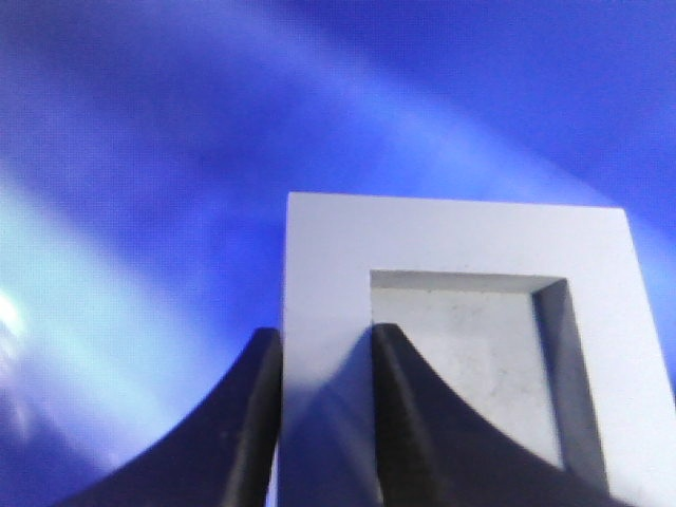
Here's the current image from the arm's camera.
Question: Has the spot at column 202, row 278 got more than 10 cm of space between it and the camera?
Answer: yes

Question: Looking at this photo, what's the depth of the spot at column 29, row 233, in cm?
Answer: 24.1

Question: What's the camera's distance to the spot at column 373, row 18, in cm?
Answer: 29.7

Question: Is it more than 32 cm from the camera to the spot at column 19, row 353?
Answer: no

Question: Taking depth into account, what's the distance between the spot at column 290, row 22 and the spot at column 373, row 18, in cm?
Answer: 5.5

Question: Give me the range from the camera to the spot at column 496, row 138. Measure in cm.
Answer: 30.7

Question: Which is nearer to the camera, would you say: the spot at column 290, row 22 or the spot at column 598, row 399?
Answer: spot at column 598, row 399

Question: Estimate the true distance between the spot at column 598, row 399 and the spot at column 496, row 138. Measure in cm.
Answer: 21.4

